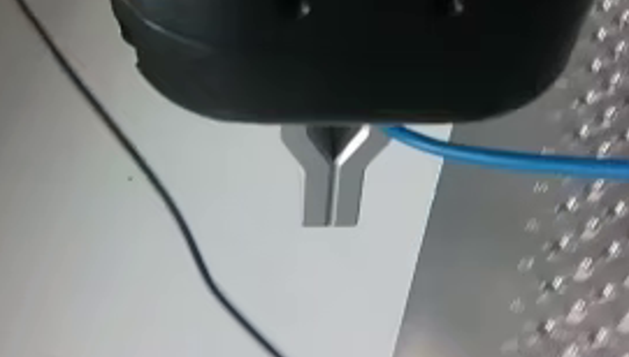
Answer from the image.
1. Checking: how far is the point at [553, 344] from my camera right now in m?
0.301
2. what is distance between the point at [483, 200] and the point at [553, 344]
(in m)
0.076
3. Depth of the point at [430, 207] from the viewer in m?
0.356
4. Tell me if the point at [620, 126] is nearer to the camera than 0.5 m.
Yep.
